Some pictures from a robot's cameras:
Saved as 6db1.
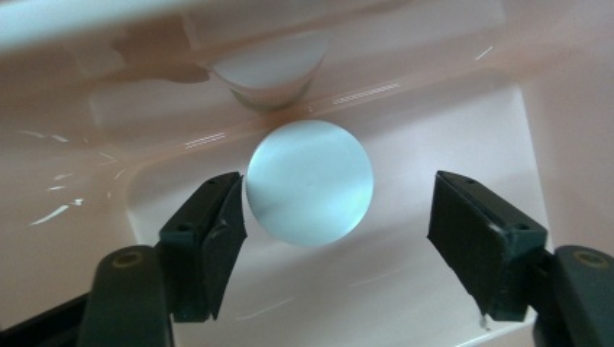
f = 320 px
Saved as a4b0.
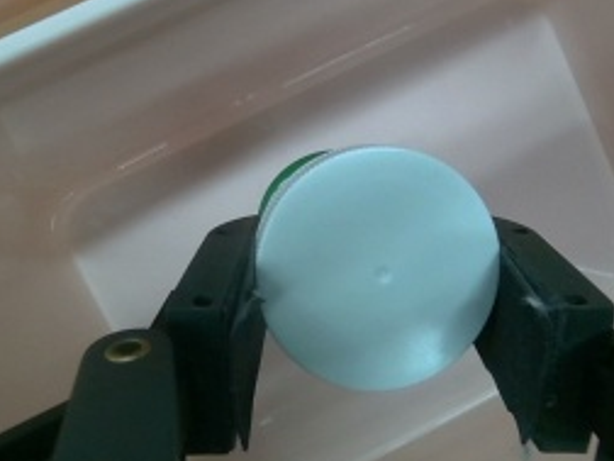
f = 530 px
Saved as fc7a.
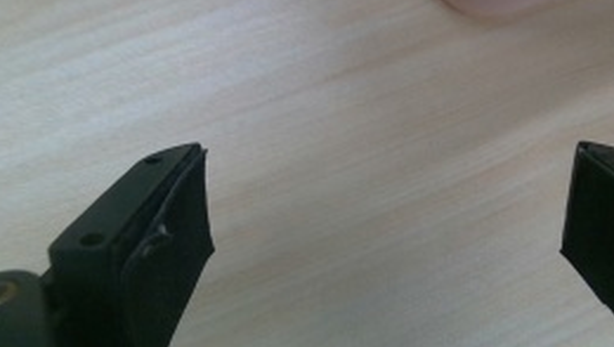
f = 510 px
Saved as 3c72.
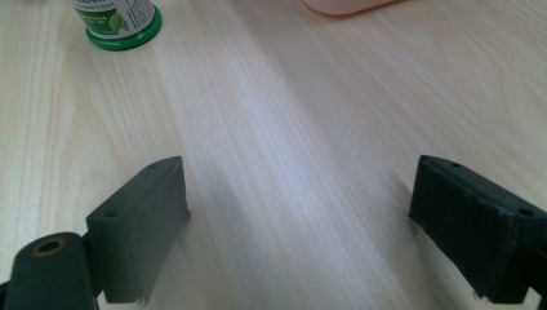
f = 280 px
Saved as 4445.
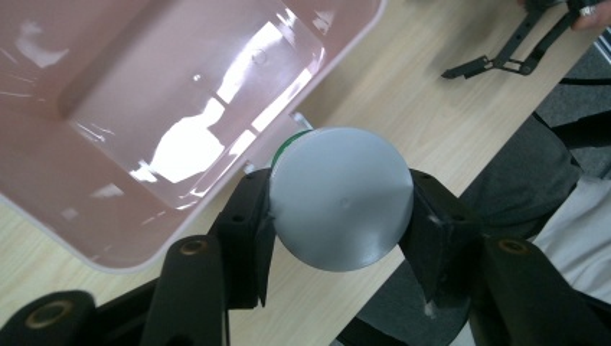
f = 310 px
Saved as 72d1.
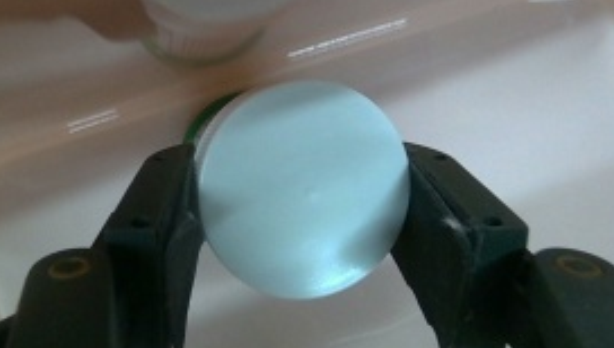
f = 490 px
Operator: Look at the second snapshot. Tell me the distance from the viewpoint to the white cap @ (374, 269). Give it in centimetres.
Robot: 9 cm.
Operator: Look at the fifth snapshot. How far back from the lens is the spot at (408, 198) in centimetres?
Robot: 9 cm.
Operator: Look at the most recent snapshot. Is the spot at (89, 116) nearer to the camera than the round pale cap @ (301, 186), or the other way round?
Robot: The round pale cap @ (301, 186).
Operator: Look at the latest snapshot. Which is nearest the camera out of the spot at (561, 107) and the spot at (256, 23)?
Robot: The spot at (256, 23).
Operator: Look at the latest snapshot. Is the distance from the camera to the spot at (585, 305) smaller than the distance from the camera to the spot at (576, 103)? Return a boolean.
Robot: True
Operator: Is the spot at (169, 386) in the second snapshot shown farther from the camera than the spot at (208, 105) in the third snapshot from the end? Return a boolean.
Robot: False
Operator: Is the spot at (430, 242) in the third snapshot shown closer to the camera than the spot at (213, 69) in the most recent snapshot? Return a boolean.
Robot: False
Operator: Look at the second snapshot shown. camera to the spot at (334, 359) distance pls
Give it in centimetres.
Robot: 9 cm.
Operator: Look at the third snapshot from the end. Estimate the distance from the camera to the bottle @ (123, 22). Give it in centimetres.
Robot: 14 cm.
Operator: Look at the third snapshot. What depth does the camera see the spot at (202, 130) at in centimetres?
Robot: 15 cm.
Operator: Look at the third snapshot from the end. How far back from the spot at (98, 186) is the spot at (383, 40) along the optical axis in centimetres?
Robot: 3 cm.
